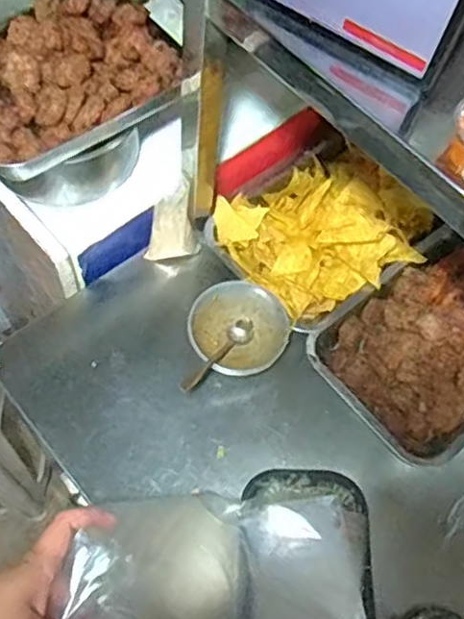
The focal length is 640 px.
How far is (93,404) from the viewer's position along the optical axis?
0.732m

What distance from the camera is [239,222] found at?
81.2 cm

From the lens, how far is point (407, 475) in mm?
736

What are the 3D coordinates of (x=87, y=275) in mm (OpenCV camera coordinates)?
(-181, -42, 796)

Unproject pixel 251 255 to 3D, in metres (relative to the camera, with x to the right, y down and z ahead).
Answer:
(0.023, -0.067, 0.797)

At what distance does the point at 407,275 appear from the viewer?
31.75 inches

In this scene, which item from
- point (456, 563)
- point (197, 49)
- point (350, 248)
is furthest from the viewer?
point (350, 248)

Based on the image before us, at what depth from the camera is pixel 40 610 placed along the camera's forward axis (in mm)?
439

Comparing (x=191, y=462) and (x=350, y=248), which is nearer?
(x=191, y=462)

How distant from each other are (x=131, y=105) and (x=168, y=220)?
0.155 metres

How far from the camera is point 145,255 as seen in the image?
827mm

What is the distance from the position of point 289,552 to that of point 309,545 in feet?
0.072

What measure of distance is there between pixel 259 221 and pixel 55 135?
0.899ft

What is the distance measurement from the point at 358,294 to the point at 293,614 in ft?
1.303

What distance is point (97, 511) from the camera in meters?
0.498

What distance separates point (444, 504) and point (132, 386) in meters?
0.376

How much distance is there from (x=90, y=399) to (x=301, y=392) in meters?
0.249

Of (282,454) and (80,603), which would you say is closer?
(80,603)

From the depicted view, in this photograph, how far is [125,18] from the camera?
71.4 cm

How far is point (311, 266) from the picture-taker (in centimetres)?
77.5

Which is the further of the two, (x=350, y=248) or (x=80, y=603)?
(x=350, y=248)

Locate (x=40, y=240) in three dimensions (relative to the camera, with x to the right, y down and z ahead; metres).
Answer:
(-0.223, -0.080, 0.740)

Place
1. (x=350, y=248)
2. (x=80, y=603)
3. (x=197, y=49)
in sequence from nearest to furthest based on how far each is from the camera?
(x=80, y=603) < (x=197, y=49) < (x=350, y=248)
